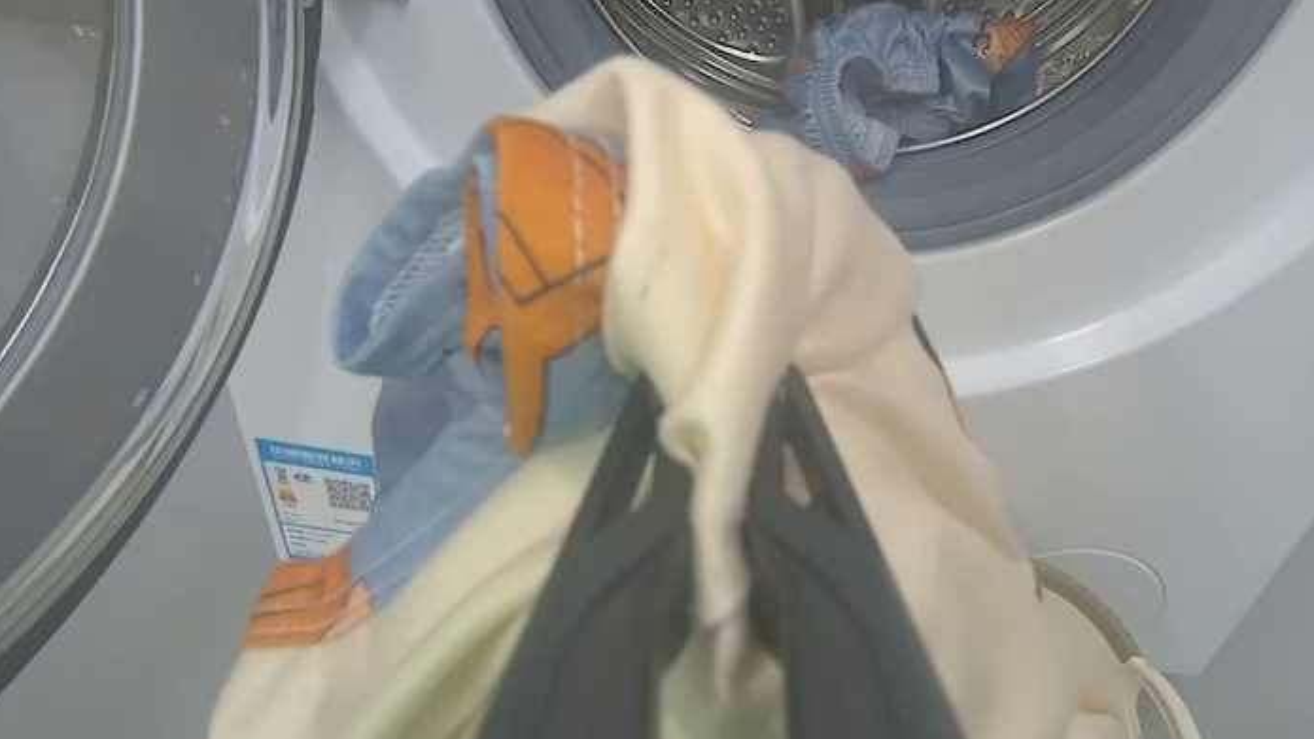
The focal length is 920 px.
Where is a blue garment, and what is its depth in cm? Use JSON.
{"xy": [891, 82], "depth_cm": 46.9}
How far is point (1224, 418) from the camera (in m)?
0.46
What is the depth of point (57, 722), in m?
0.50
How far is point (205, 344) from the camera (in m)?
0.22
